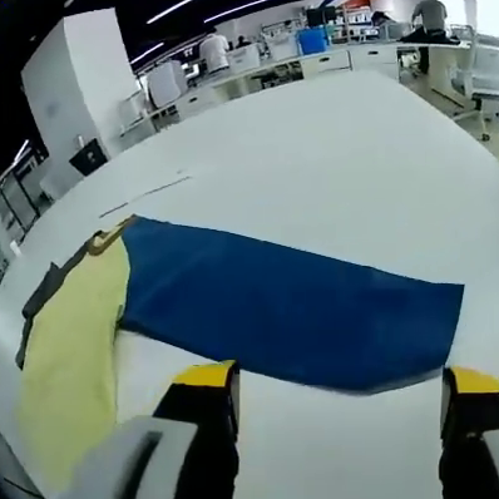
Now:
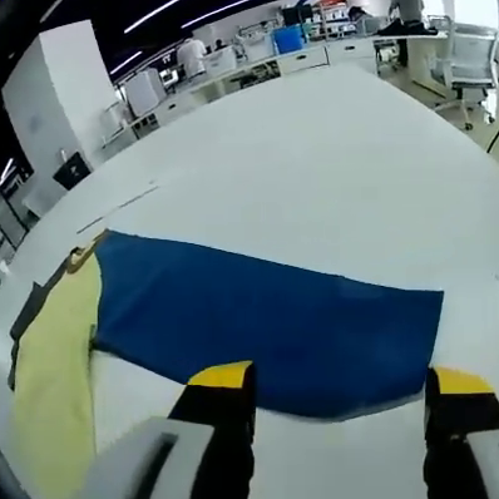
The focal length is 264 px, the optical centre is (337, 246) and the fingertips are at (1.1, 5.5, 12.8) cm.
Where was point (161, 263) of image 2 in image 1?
[191, 249]
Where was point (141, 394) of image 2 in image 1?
[169, 371]
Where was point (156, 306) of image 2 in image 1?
[188, 289]
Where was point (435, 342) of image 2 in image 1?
[455, 330]
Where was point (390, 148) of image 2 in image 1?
[414, 155]
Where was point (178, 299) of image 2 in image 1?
[211, 282]
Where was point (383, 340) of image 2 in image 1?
[409, 325]
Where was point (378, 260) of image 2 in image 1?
[404, 255]
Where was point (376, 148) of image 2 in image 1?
[401, 154]
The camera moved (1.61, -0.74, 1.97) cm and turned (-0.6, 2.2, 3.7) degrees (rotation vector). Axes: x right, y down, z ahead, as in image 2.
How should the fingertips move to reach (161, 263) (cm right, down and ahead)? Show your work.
In image 1: (191, 249)
Lens distortion: too large to triangulate
Depth by eye ≈ 23.3 cm
Right of the camera ≈ -18.6 cm
Down from the camera ≈ 1.9 cm
Offset = (right, down, depth) - fingertips = (-18.6, 1.9, 23.3) - (1.1, 5.5, 12.8) = (-19.7, -3.6, 10.5) cm
Would closing now pinch that exact spot? no
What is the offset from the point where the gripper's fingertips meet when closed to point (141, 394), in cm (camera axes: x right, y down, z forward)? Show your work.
In image 1: (169, 371)
Lens distortion: too large to triangulate
Depth by eye ≈ 14.0 cm
Right of the camera ≈ -15.5 cm
Down from the camera ≈ 11.7 cm
Offset = (right, down, depth) - fingertips = (-15.5, 11.7, 14.0) - (1.1, 5.5, 12.8) = (-16.6, 6.2, 1.2) cm
Would closing now pinch that exact spot? no
